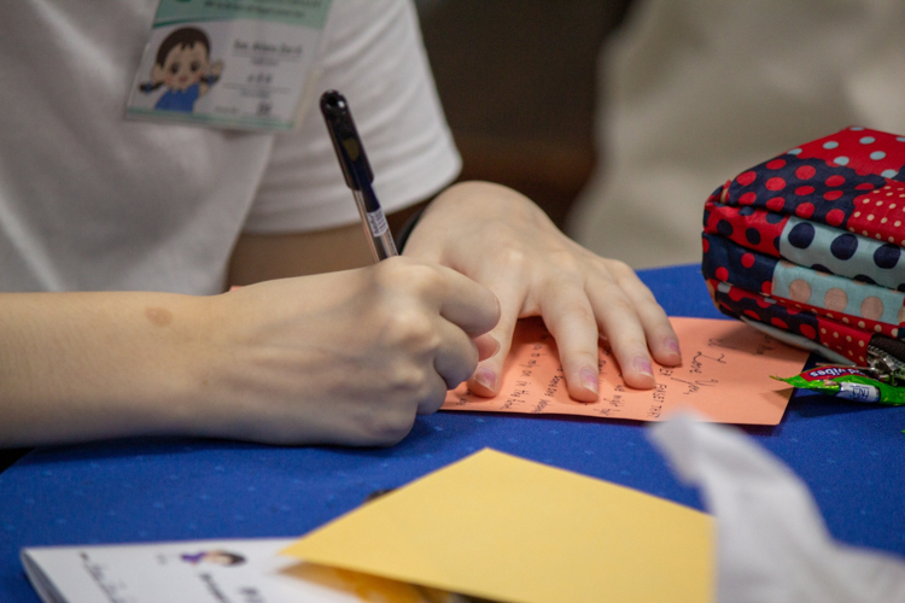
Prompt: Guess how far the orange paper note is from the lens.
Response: About 481 mm.

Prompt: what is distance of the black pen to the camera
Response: About 462 mm.

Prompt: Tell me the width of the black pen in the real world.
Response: About 10 mm.

